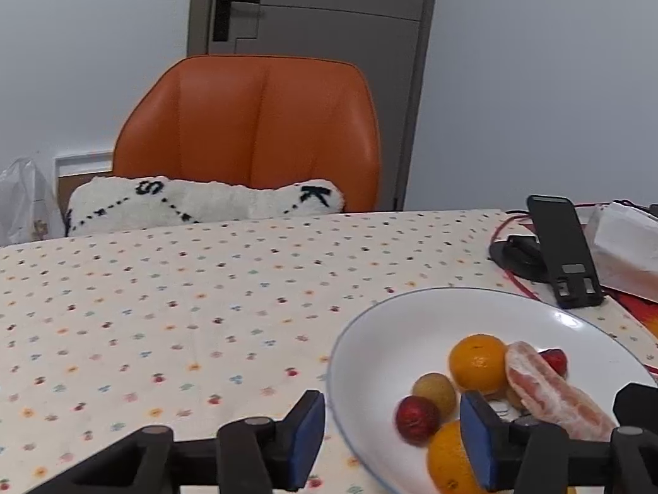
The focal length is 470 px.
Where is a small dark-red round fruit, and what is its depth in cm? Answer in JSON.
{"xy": [418, 419], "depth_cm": 24.0}
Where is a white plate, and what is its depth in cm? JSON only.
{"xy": [400, 339], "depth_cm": 30.1}
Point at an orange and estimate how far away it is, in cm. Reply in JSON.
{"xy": [450, 470], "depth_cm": 19.9}
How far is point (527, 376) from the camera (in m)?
0.248
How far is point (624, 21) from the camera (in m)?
0.847
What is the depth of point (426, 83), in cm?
166.5
